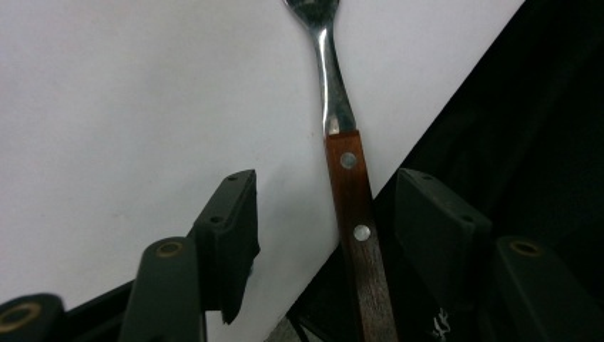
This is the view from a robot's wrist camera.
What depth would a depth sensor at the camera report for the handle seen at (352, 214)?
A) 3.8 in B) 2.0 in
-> A)
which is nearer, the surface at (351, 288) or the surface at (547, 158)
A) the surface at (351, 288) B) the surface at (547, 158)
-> A)
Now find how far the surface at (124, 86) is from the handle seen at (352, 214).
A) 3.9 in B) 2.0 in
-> A)
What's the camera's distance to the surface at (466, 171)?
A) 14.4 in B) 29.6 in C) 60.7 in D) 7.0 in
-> D)
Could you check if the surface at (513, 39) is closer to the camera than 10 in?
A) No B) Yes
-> B)
